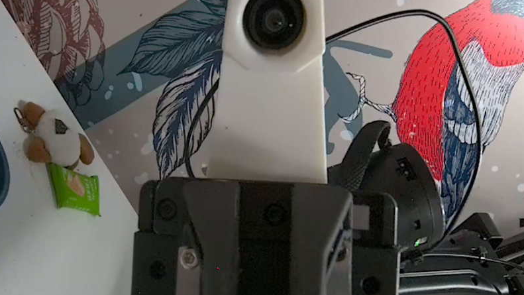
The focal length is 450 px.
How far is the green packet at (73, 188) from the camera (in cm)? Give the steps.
Real size ≈ 6.6 cm
Edge pixels: (51, 184), (99, 194)
Size in the image = sqrt((99 - 51)^2 + (194 - 184)^2) = 49 px
Depth = focal length * real size / size in the image = 450 * 6.6 / 49 = 60.6 cm
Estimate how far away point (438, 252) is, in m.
0.37
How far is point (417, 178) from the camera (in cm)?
24.2
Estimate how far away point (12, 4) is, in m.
0.67
